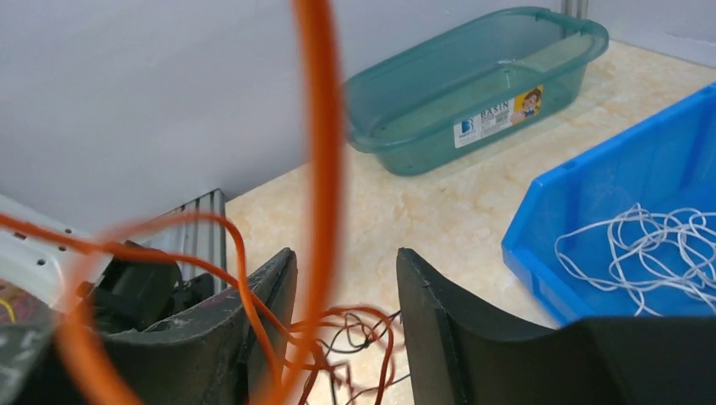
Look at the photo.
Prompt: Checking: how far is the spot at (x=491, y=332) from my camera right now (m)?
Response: Approximately 0.066 meters.

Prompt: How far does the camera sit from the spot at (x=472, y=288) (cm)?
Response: Approximately 37.0 centimeters.

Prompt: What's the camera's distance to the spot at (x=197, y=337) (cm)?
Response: Approximately 6.0 centimeters.

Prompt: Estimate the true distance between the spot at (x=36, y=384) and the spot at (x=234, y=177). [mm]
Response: Approximately 679 millimeters.

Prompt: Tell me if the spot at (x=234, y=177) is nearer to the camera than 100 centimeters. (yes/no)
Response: Yes.

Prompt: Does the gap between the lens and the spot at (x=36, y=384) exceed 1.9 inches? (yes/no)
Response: No.

